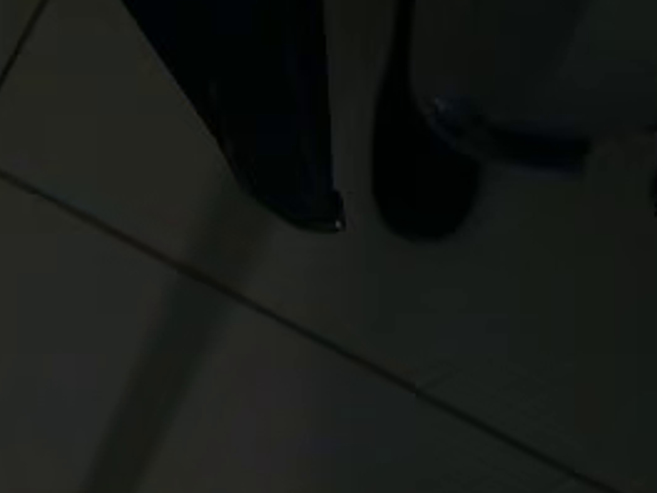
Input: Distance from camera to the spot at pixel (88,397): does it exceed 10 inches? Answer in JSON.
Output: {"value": true}
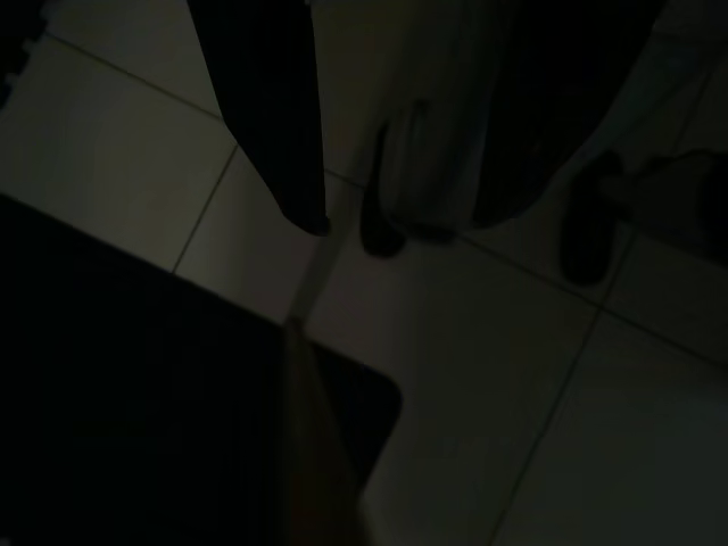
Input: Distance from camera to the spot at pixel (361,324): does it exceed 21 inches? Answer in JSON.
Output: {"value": true}
